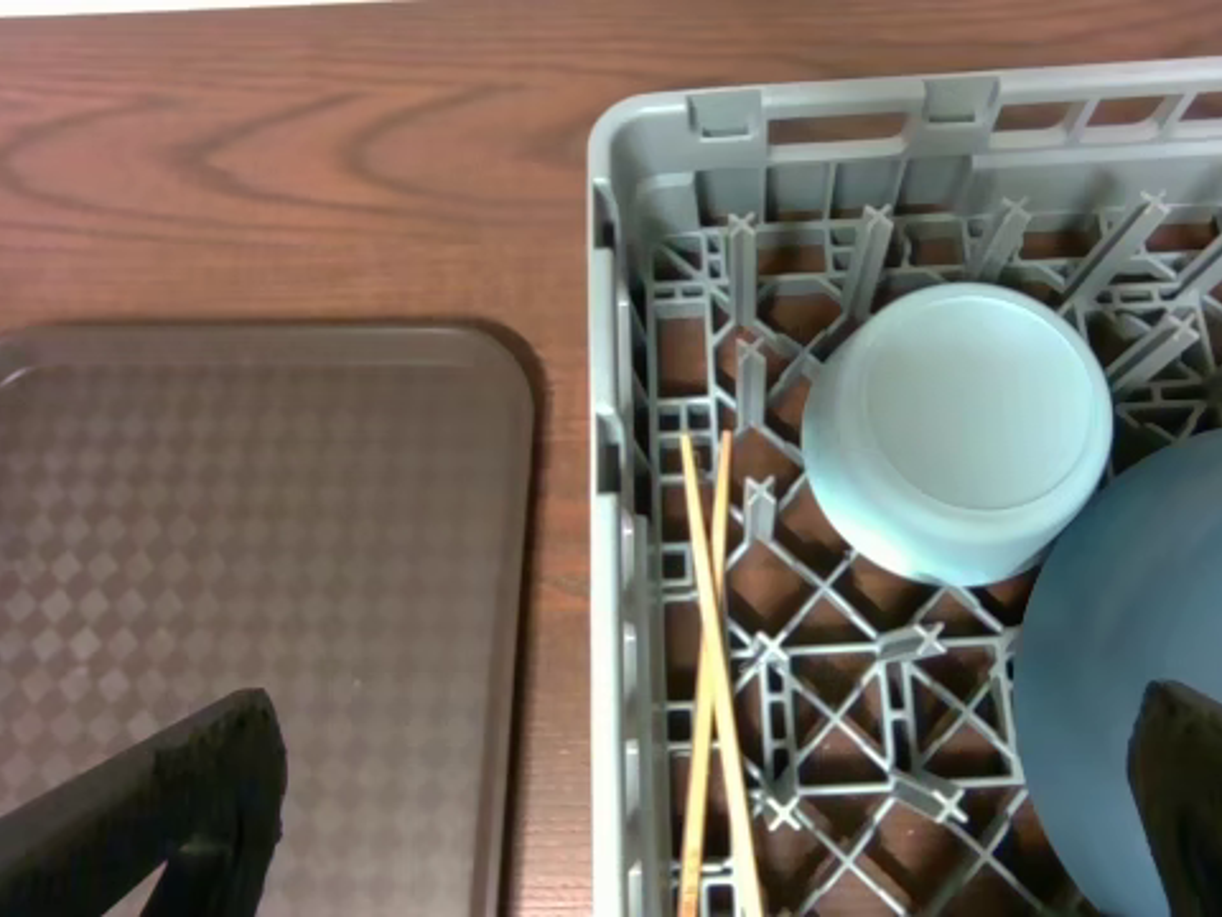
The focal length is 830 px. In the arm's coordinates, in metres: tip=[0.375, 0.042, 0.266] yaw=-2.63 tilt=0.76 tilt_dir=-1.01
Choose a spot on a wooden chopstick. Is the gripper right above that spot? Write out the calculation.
Wooden chopstick: at (714, 689)
Where the gripper would land: (741, 742)
Gap right in the image ≈ -0.011 m
Gap up in the image ≈ 0.021 m
Image right, in the arm's axes = (cos(yaw), sin(yaw)) = (cos(-2.63), sin(-2.63)) = (-0.872, -0.490)
Image up, in the arm's axes = (-sin(yaw), cos(yaw)) = (0.490, -0.872)
Move = gap right × image right + gap up × image up = -0.011 × (-0.872, -0.490) + 0.021 × (0.490, -0.872) = (0.020, -0.013) m
Goal = tip + move = (0.375, 0.042) + (0.020, -0.013) = (0.395, 0.029) m
Length of the move = √(0.020² + (-0.013)²) = 0.024 m
Lined up (within 0.02 m)? 0.024 ≥ 0.02, so no
